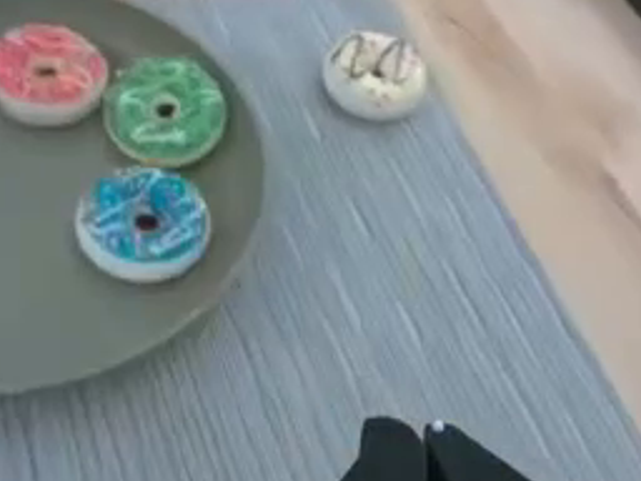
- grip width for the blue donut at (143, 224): 0.048 m.
